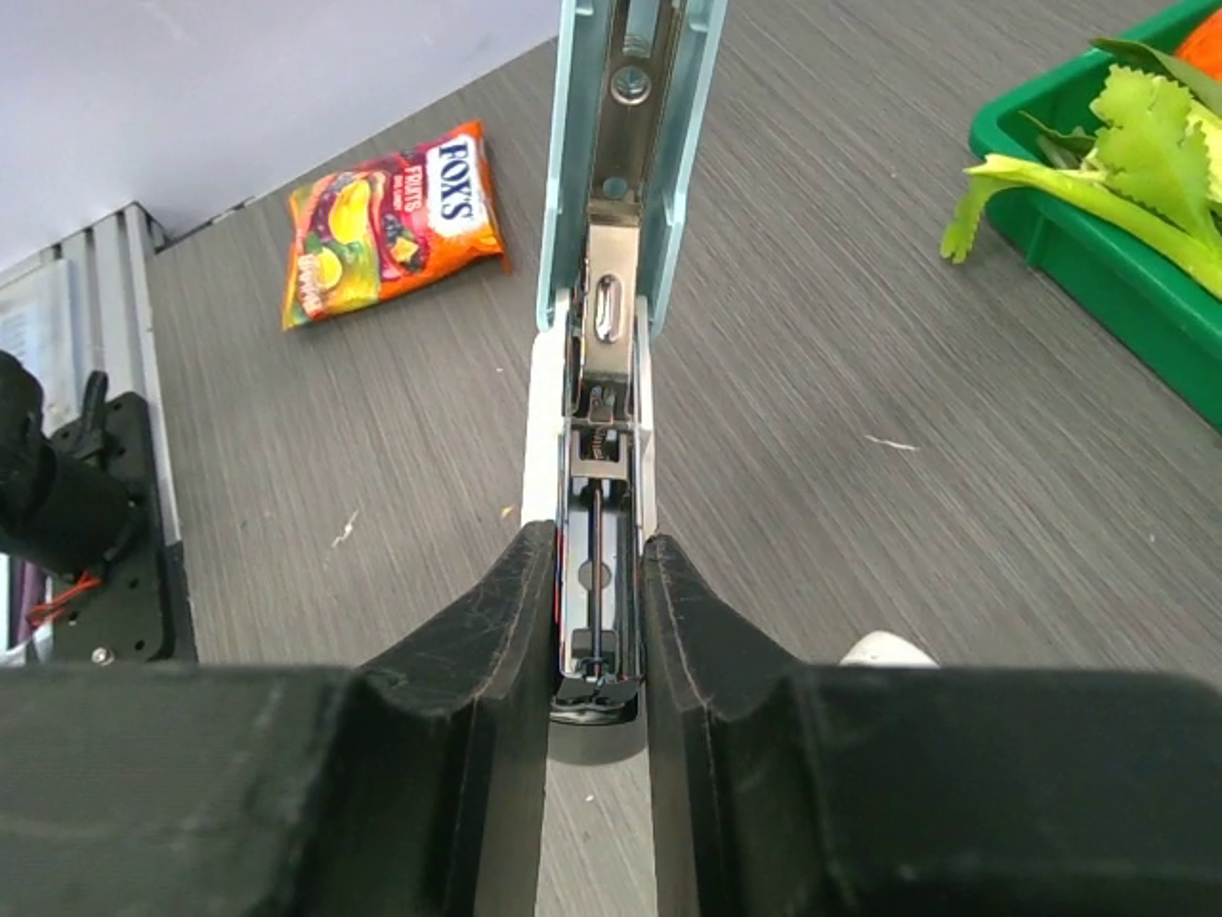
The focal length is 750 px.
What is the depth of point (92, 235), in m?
0.611
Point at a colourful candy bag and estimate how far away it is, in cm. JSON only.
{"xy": [388, 228], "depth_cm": 47.7}
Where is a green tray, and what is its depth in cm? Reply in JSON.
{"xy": [1121, 281], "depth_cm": 32.4}
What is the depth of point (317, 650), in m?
0.387
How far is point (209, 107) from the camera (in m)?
0.582
